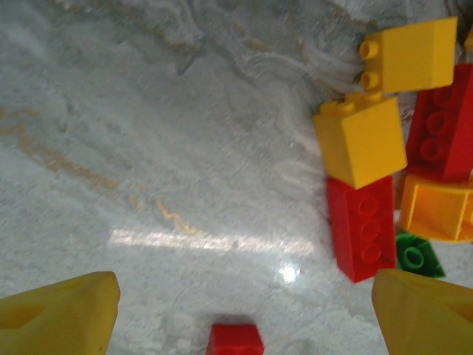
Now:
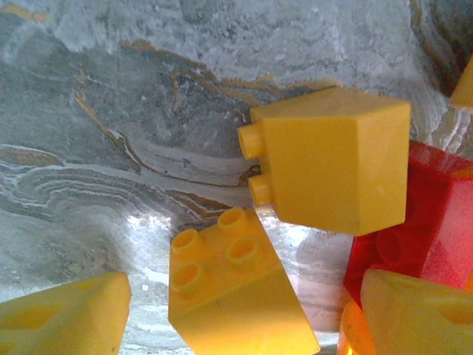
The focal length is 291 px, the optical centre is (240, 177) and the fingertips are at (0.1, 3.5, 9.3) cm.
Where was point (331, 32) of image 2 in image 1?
[406, 1]
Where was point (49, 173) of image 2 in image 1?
[263, 57]
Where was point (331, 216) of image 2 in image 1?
[416, 79]
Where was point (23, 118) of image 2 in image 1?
[261, 24]
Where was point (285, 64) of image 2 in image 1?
[384, 15]
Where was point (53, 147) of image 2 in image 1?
[270, 42]
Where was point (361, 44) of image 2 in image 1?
[419, 9]
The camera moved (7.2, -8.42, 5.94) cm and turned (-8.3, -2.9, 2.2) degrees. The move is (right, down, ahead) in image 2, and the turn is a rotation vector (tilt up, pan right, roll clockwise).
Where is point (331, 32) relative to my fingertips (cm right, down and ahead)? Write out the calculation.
Match in image 1: (406, 1)
Lens distortion: small
Corrected for the turn = (406, 1) rotated by (8.3, 2.9, -2.2) degrees = (438, -78)
Shift in y = -78 − 32 = -110 px
Pixels from centre = -78 − 177 = -255 px
Depth = (focal length × move down − pixels from centre × move ahead) ÷ shift = (291 × (-8.42) − (-255) × 5.94) ÷ (-110) = (-2450.22 − (-1514.7)) ÷ (-110) = -935.52 ÷ (-110) = 8.5 cm
Right of the camera = (x − centre x) × depth ÷ focal length = (331 − 240) × 8.5 ÷ 291 = 2.7 cm
Down from the camera = (y − centre y) × depth ÷ focal length = (32 − 177) × 8.5 ÷ 291 = -4.2 cm
Offset = (right, down, depth) − fingertips = (2.7, -4.2, 8.5) − (0.1, 3.5, 9.3) = (2.6, -7.7, -0.8) cm
Would the fingertips close on that exact spot? no
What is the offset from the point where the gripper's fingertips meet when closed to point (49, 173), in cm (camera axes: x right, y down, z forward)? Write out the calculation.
Match in image 1: (263, 57)
Lens distortion: small
Corrected for the turn = (263, 57) rotated by (8.3, 2.9, -2.2) degrees = (274, 2)
Shift in x = 274 − 49 = 225 px
Pixels from centre = 274 − 240 = 34 px
Depth = (focal length × move right − pixels from centre × move ahead) ÷ shift = (291 × 7.2 − 34 × 5.94) ÷ 225 = (2095.2 − 201.96) ÷ 225 = 1893.24 ÷ 225 = 8.4 cm
Right of the camera = (x − centre x) × depth ÷ focal length = (49 − 240) × 8.4 ÷ 291 = -5.5 cm
Down from the camera = (y − centre y) × depth ÷ focal length = (173 − 177) × 8.4 ÷ 291 = -0.1 cm
Offset = (right, down, depth) − fingertips = (-5.5, -0.1, 8.4) − (0.1, 3.5, 9.3) = (-5.6, -3.6, -0.9) cm
Would the fingertips close on that exact spot? no
